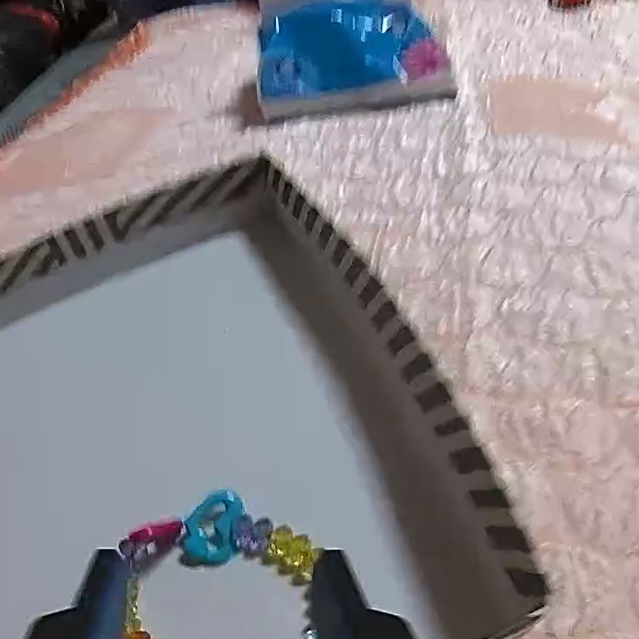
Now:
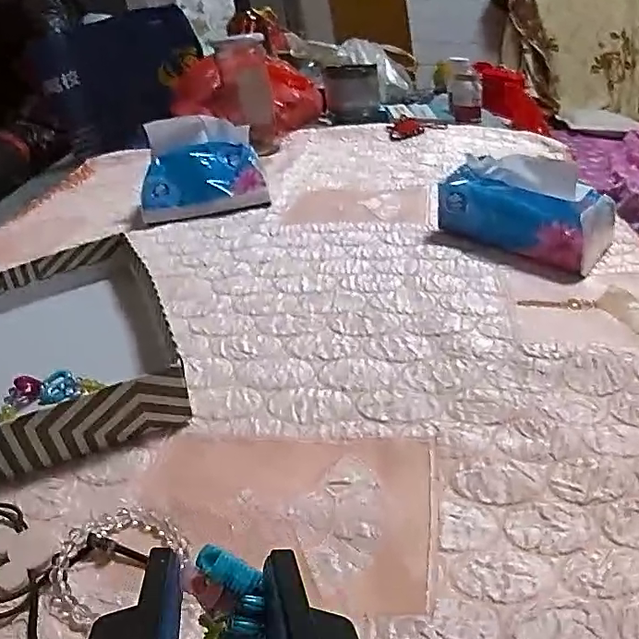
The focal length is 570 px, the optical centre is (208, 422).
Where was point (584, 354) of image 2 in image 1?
out of view
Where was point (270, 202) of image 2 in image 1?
[456, 92]
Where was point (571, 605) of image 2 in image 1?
out of view
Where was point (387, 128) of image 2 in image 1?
out of view
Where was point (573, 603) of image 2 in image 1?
out of view
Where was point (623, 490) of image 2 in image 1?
out of view
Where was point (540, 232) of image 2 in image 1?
out of view
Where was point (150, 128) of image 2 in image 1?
out of view
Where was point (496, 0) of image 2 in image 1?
out of view
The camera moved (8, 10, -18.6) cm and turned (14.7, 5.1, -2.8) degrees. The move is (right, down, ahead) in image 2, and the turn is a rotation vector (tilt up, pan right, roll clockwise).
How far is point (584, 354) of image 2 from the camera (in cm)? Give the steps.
In image 1: out of view, so can't triangulate
Estimated depth ≈ 28.6 cm
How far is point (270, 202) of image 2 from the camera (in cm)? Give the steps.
In image 1: (456, 92)
Lens distortion: too large to triangulate
Estimated depth ≈ 55.5 cm
